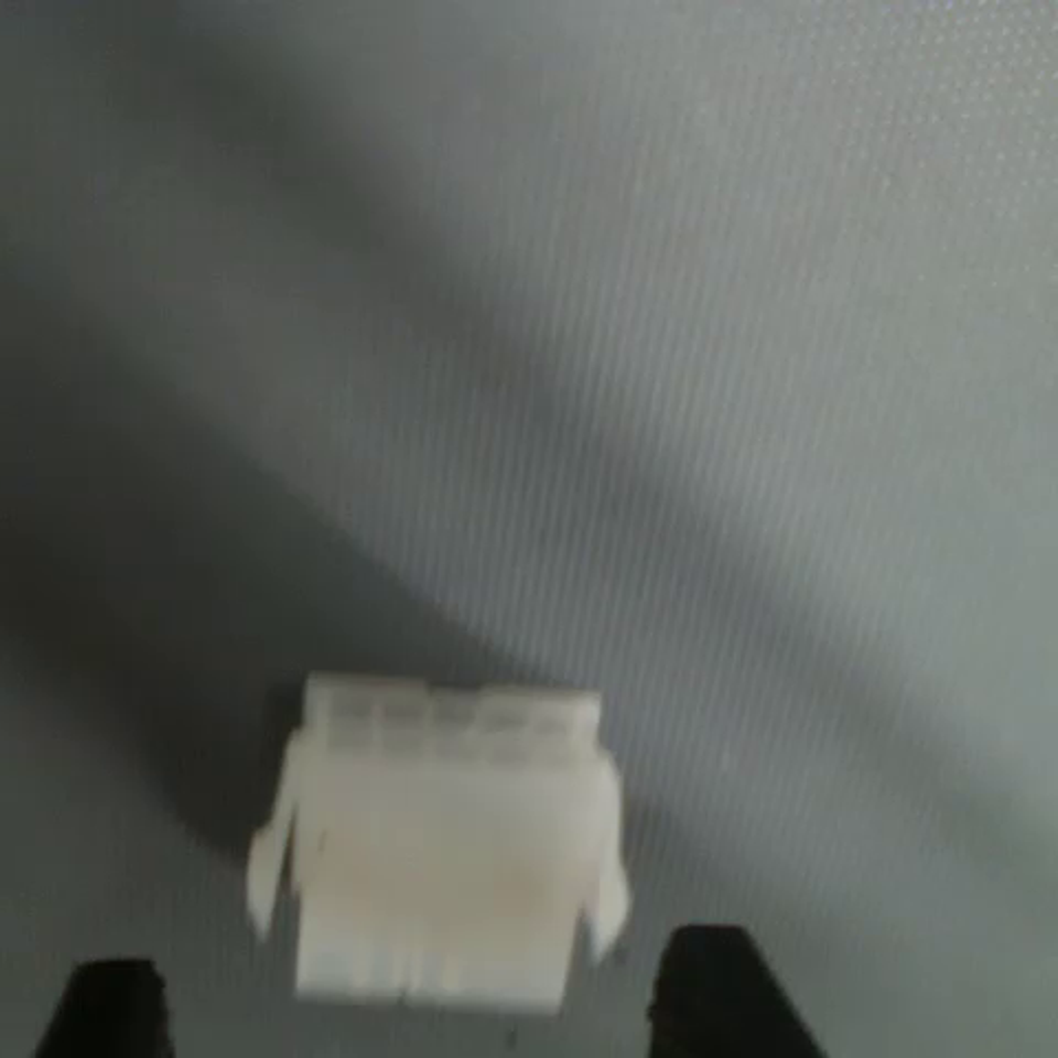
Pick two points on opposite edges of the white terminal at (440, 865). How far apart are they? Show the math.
True span: about 2.7 cm
Edges: (432, 1004), (451, 689)
Apparent span = sqrt((451 - 432)^2 + (1004 - 689)^2) = 316 px
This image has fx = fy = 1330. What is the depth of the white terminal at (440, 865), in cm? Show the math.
Distance from the camera = focal length * true span / apparent span = 1330 * 2.7 / 316 = 11.4 cm
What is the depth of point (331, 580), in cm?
10.7
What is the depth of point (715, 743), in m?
0.12
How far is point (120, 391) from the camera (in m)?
0.10
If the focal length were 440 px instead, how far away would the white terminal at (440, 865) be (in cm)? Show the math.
Distance from the camera = focal length * true span / apparent span = 440 * 2.7 / 316 = 3.8 cm
